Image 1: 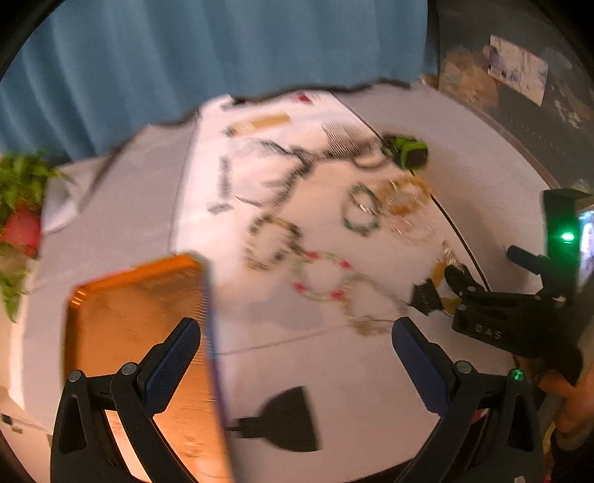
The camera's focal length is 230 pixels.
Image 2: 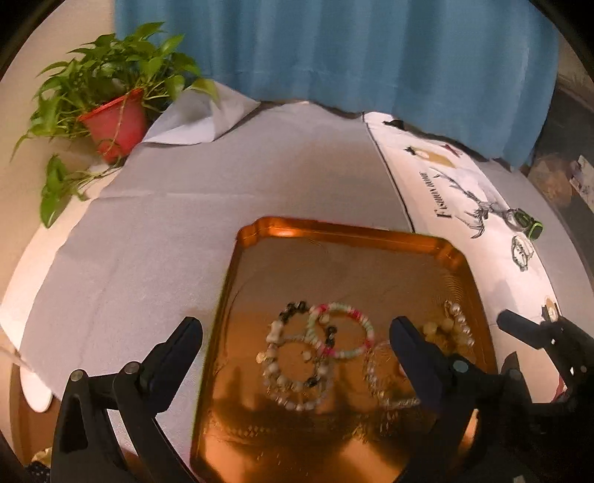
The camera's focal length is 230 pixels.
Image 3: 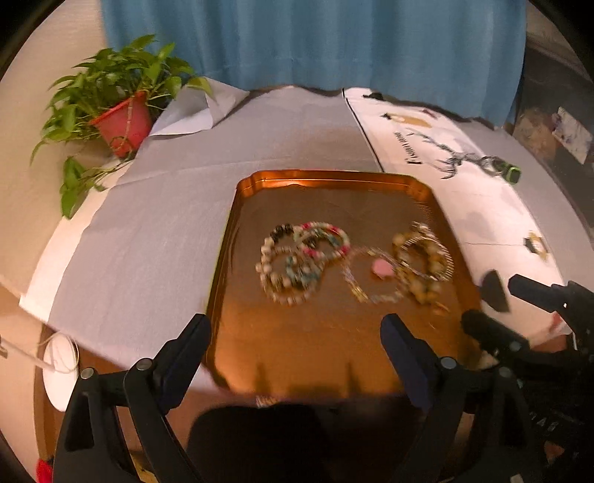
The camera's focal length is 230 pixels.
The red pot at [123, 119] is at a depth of 32.1 cm.
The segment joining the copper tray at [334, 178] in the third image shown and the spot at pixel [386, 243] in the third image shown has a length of 11.4 cm.
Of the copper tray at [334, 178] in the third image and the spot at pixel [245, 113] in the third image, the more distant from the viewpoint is the spot at pixel [245, 113] in the third image.
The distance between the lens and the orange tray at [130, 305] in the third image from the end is 20.8 cm.
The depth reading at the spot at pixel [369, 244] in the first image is 21.6 cm.
